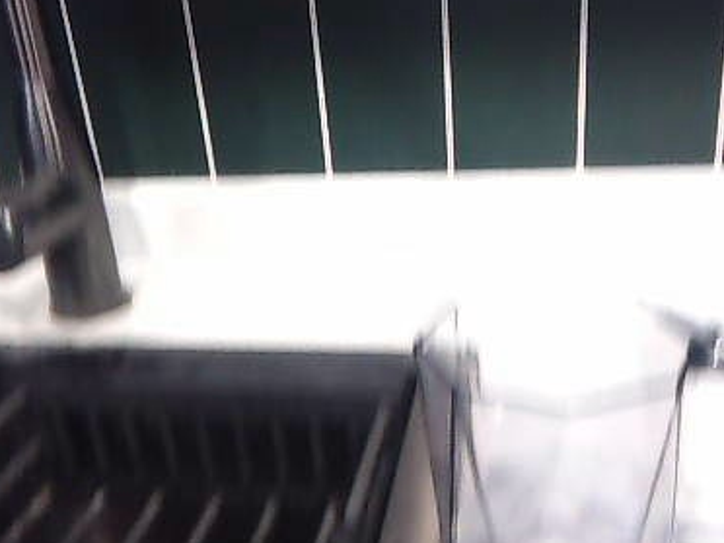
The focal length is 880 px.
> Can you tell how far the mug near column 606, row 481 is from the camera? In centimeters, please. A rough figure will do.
24
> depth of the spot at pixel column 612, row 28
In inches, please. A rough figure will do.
20
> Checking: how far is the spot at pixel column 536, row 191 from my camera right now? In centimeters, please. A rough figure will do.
53
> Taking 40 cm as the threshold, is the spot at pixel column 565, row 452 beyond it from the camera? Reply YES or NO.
NO
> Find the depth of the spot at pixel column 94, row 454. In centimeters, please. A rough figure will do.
47
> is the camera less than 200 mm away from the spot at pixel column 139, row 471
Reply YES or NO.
NO
